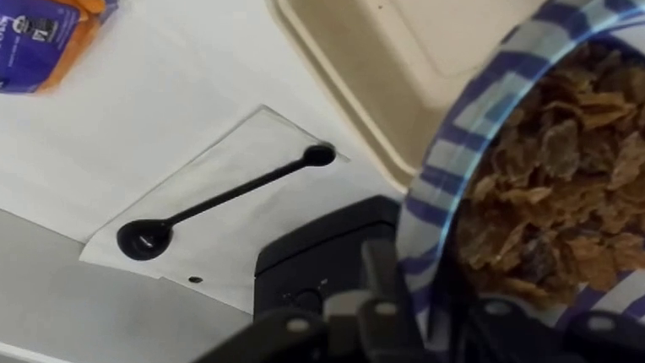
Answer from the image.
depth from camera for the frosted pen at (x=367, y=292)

Frosted pen not visible.

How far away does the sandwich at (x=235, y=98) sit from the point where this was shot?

Not visible.

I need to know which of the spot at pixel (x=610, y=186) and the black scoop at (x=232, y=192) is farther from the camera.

The black scoop at (x=232, y=192).

